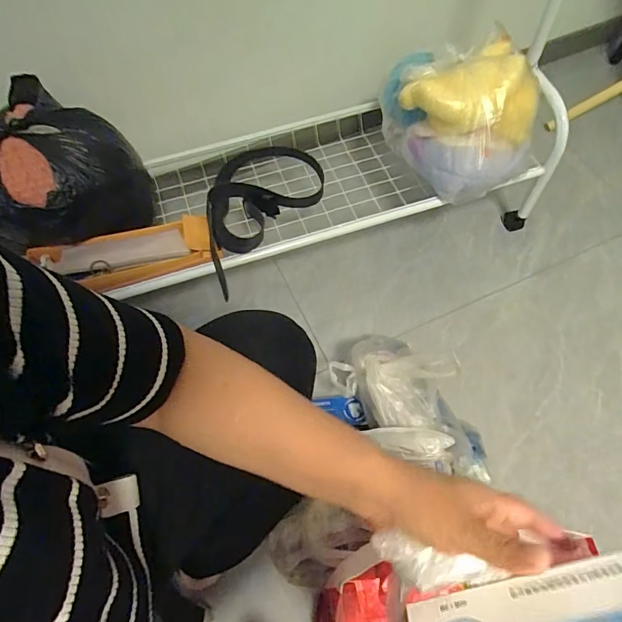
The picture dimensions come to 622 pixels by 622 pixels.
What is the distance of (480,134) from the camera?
71.1cm

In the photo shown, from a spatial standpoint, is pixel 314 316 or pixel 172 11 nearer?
pixel 172 11

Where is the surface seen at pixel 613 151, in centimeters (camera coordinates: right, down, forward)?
(78.5, -41.5, 113.2)

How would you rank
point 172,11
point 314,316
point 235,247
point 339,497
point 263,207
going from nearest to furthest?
point 339,497, point 172,11, point 235,247, point 263,207, point 314,316

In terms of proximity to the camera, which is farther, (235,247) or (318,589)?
(235,247)

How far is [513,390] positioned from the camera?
810mm

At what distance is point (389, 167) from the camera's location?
0.909 meters

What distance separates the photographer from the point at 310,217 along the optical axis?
86.5 cm

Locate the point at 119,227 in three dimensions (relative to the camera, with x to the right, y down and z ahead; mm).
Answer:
(-327, -143, 746)

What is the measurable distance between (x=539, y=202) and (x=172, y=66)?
2.759 ft

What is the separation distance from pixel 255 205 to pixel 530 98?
50.0 centimetres

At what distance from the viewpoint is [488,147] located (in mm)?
724

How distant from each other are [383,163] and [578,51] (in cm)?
86.0

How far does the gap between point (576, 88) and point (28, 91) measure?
58.57 inches

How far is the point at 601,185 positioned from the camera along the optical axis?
3.551 feet

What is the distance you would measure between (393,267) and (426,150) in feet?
0.910

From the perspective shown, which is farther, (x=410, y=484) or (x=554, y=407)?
(x=554, y=407)

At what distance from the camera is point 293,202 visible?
850mm

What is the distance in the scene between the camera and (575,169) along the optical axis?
42.52 inches

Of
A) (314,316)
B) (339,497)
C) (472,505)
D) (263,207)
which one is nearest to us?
(472,505)

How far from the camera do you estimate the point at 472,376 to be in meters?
0.815

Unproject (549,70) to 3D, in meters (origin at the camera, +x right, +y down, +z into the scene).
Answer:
(0.732, -0.739, 1.342)

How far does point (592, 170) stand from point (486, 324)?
55.9cm
